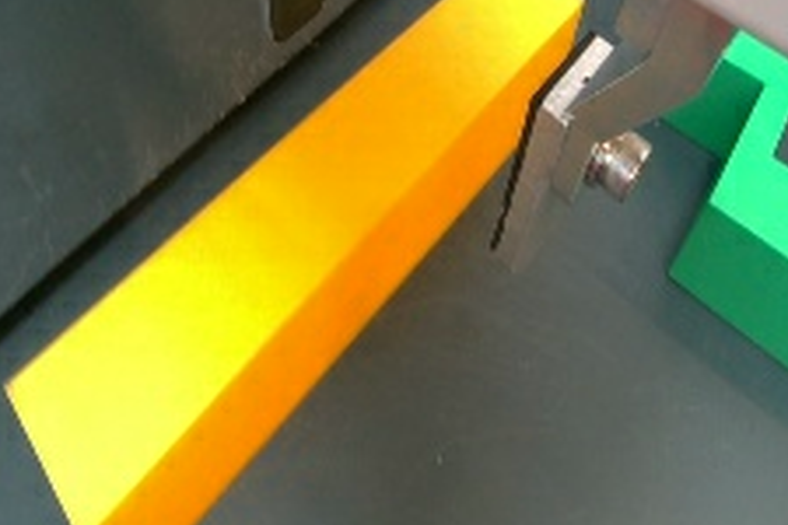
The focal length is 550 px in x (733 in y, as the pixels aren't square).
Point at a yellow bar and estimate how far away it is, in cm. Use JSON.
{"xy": [152, 404], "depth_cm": 12.5}
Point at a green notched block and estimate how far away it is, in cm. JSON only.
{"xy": [751, 253], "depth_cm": 16.1}
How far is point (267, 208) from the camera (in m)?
0.152
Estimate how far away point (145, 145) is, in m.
0.193
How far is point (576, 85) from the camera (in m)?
0.115
